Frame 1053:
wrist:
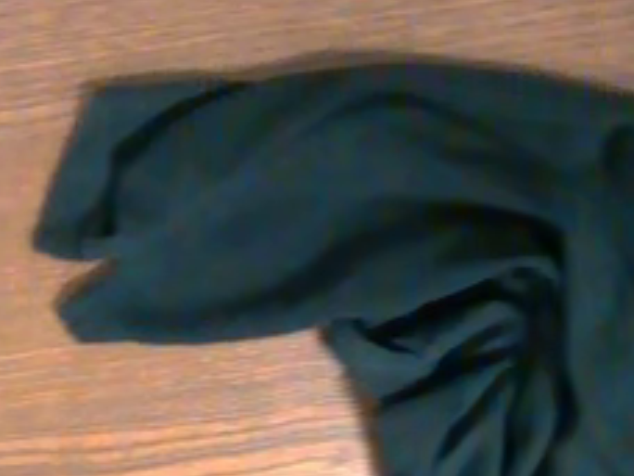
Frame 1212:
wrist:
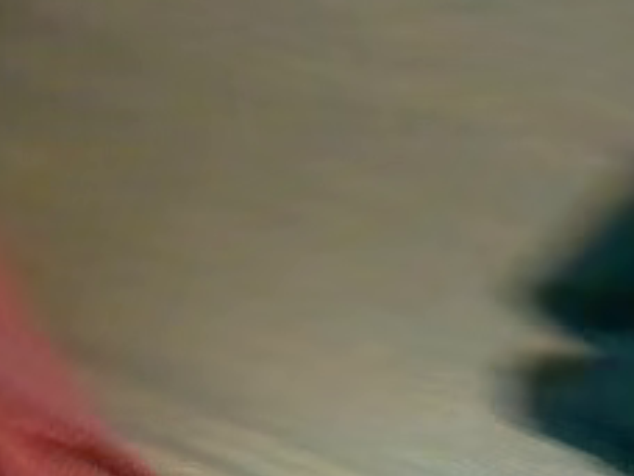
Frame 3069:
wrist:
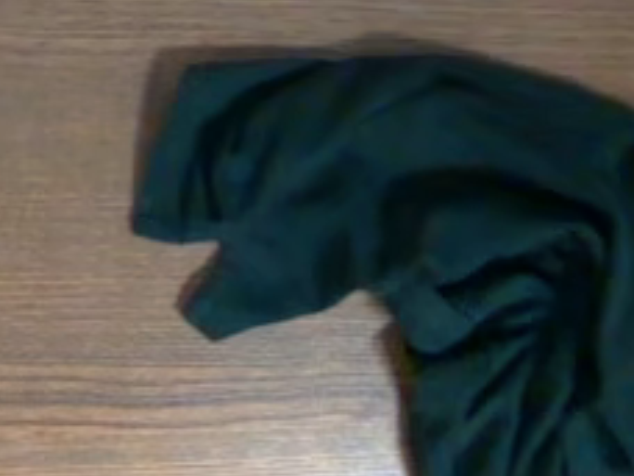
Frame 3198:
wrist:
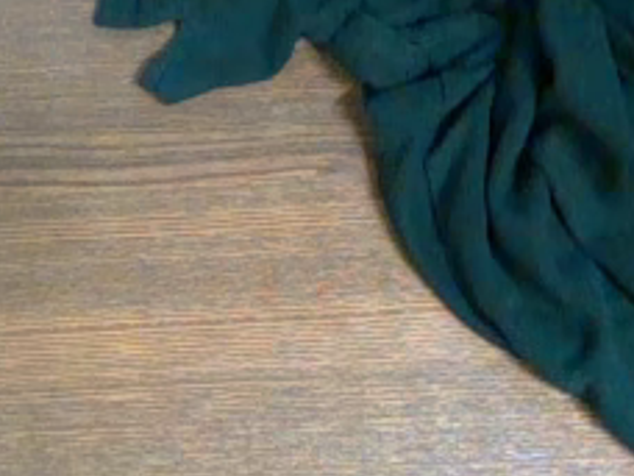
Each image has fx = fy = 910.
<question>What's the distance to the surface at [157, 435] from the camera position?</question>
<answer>approximately 37.4 centimetres</answer>
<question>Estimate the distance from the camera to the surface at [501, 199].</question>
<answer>approximately 41.5 centimetres</answer>
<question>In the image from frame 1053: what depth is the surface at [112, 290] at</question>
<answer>approximately 40.2 centimetres</answer>
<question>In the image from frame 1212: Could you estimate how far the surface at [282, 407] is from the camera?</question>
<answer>approximately 34.3 centimetres</answer>
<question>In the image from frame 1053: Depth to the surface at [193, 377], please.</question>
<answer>approximately 40.8 centimetres</answer>
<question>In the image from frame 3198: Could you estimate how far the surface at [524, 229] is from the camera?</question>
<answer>approximately 40.7 centimetres</answer>
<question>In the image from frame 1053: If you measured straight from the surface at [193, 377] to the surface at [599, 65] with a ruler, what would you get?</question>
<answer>approximately 23.7 centimetres</answer>
